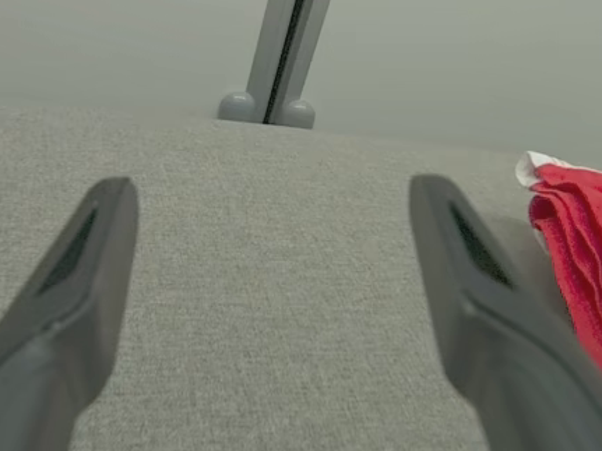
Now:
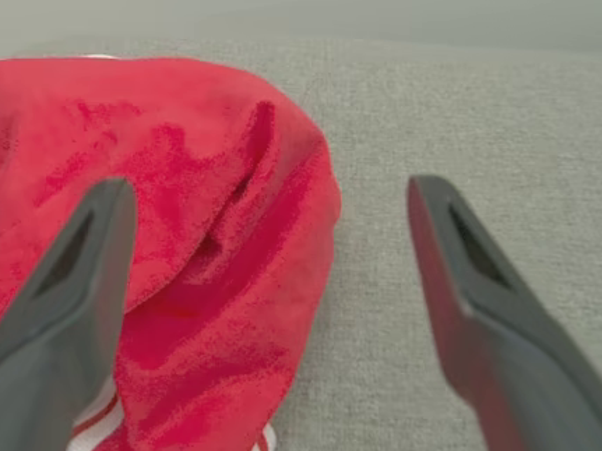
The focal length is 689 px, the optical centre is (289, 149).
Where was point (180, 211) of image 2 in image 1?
out of view
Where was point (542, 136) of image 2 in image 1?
out of view
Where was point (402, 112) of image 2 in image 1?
out of view
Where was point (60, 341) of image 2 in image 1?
on the gripper
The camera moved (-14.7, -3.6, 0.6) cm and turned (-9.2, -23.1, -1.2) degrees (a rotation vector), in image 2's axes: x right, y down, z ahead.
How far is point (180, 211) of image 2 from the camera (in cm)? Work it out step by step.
Same point in image 1: out of view, so can't triangulate
Depth ≈ 18.4 cm
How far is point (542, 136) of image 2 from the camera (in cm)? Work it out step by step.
Same point in image 1: out of view, so can't triangulate
Depth ≈ 33.3 cm
